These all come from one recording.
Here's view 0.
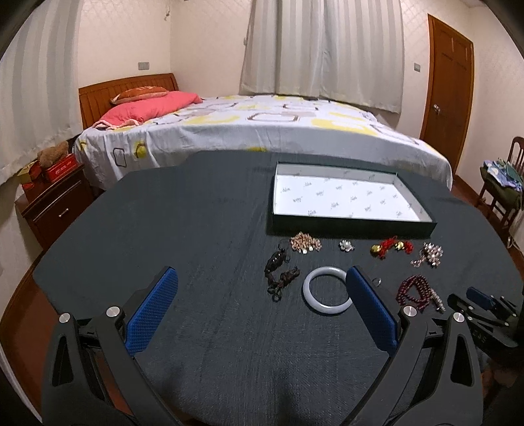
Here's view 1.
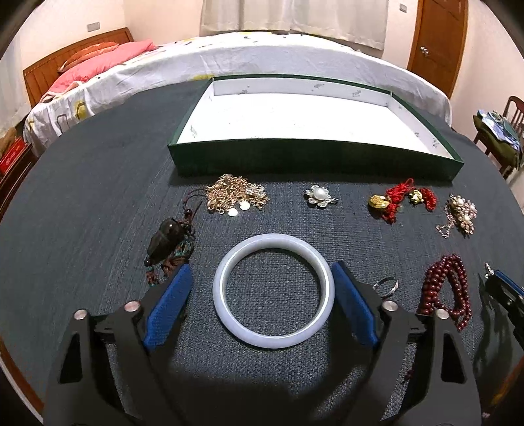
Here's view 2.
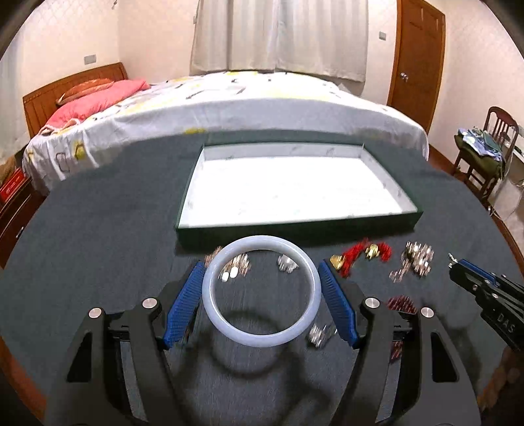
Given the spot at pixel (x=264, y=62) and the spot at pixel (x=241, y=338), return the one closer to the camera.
the spot at pixel (x=241, y=338)
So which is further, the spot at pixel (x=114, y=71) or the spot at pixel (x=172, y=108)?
the spot at pixel (x=114, y=71)
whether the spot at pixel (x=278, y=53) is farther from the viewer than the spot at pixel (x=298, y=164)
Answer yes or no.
yes
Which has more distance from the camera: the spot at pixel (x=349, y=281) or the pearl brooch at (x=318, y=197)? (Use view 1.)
the pearl brooch at (x=318, y=197)
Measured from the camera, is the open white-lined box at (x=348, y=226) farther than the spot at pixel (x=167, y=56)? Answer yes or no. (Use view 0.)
no
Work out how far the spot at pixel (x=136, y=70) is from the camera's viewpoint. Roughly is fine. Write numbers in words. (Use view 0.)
one hundred twenty-seven centimetres
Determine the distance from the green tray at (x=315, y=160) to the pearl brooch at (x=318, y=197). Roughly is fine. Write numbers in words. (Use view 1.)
three centimetres
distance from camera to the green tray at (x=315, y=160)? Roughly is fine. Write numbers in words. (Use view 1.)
sixteen centimetres
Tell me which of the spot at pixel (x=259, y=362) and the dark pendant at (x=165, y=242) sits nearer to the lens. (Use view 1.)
the spot at pixel (x=259, y=362)
